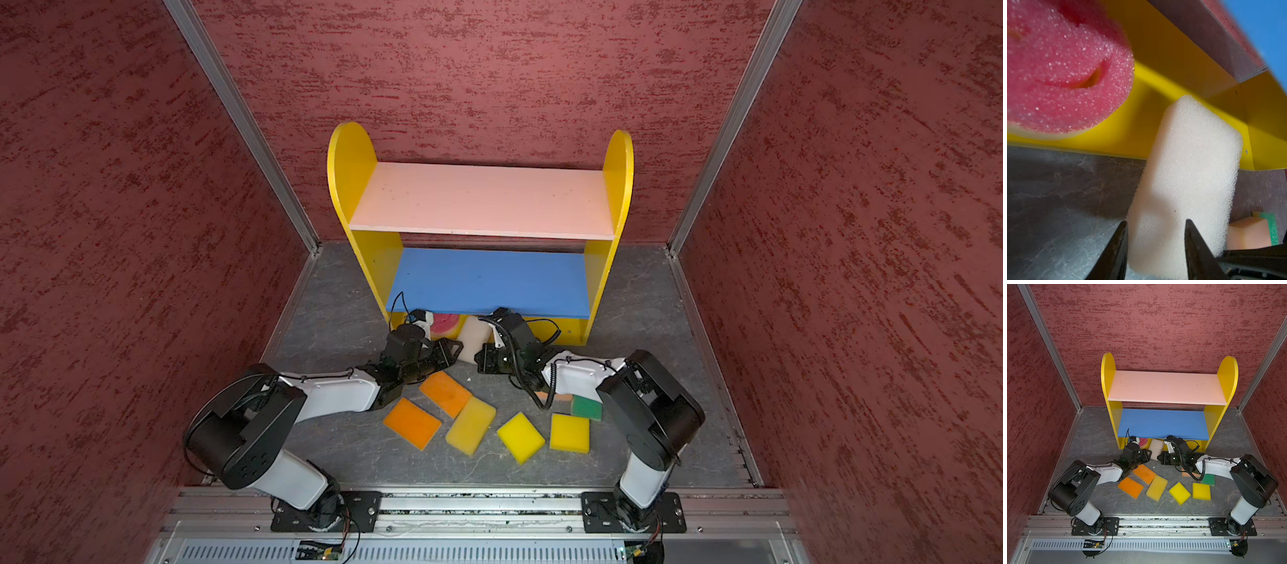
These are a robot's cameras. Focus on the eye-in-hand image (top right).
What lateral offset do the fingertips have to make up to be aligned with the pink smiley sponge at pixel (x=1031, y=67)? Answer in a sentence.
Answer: Laterally, the pink smiley sponge at pixel (x=1031, y=67) lies away from the gripper tips by 61 millimeters left.
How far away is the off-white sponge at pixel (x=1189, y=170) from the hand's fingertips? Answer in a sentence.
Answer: Measured from the fingertips, the off-white sponge at pixel (x=1189, y=170) is 42 millimeters away.
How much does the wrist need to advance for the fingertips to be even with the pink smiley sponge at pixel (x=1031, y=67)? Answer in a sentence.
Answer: Ignoring sideways offset, the pink smiley sponge at pixel (x=1031, y=67) is ahead of the fingertips along the gripper's axis by 24 millimeters.
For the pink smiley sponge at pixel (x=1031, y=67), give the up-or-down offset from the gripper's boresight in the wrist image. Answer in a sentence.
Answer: The end-effector-frame vertical offset from the gripper line to the pink smiley sponge at pixel (x=1031, y=67) comes out to 82 millimeters up.
